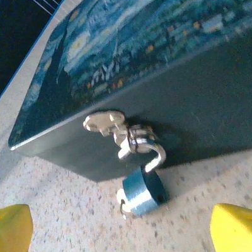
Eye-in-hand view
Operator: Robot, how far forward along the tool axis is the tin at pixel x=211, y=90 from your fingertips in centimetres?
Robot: 1.8 centimeters
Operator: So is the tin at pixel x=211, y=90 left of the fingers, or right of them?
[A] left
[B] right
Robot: B
